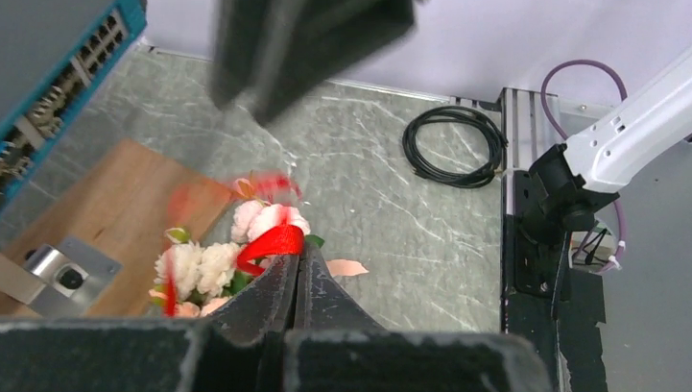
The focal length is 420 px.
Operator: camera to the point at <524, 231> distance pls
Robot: 58.3 cm
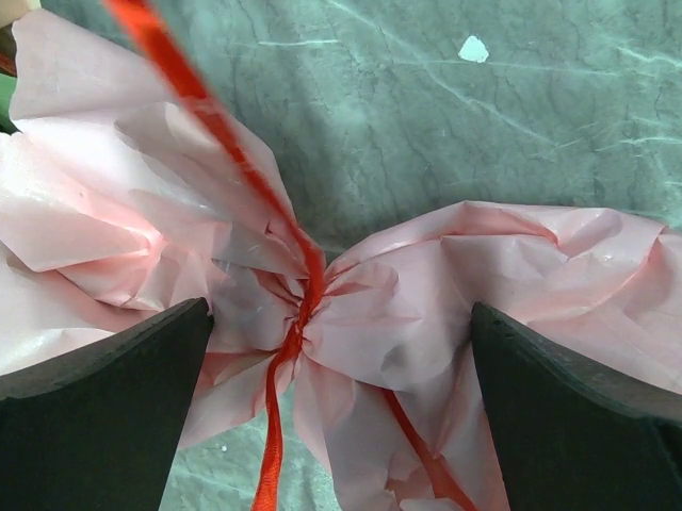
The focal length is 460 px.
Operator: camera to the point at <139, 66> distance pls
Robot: 14.8 cm
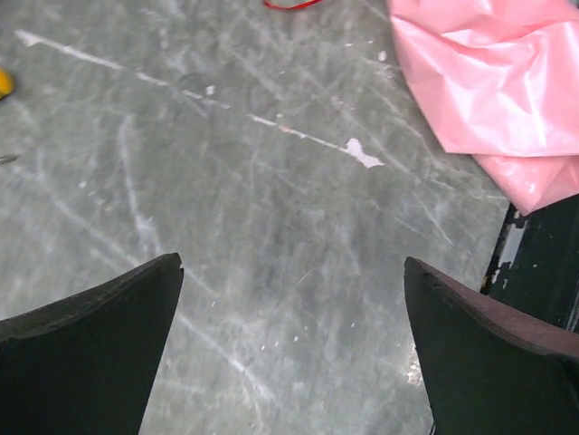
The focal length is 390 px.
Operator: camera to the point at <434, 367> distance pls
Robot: 11.3 cm
